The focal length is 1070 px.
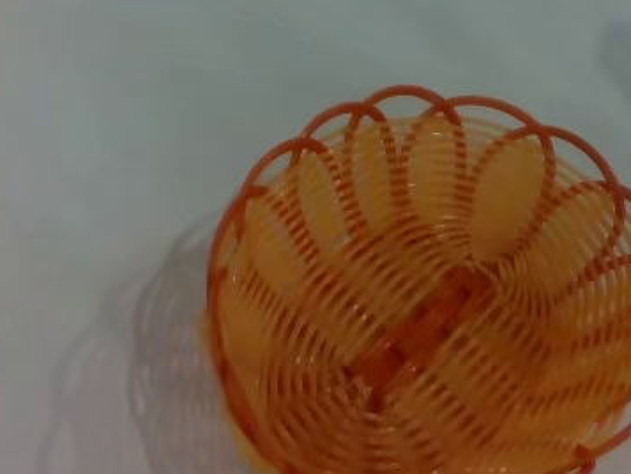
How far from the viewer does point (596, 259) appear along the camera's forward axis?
1.250ft

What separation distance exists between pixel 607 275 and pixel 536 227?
3.0cm

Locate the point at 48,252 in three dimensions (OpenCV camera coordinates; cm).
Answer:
(-8.5, 0.5, 34.6)

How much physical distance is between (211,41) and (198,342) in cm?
14.4

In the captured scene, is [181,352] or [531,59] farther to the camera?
[531,59]

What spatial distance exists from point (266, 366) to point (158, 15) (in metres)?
0.172

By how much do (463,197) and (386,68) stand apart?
0.313 ft

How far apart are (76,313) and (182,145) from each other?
0.277 feet

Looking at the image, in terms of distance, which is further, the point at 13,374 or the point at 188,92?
the point at 188,92

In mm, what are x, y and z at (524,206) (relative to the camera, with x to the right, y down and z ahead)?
(75, -11, 388)

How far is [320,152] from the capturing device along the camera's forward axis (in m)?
0.348

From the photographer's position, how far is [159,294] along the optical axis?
0.349m

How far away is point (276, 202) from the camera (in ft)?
1.109

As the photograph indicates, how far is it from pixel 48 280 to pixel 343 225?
9.7 centimetres

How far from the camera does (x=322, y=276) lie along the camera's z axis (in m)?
0.357

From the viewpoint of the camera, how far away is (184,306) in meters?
0.350

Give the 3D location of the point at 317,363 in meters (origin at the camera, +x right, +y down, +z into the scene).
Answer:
(0.001, 0.039, 0.339)

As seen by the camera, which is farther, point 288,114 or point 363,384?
point 288,114

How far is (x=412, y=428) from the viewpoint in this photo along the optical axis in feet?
1.101

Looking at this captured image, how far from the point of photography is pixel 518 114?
396mm

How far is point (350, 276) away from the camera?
360mm
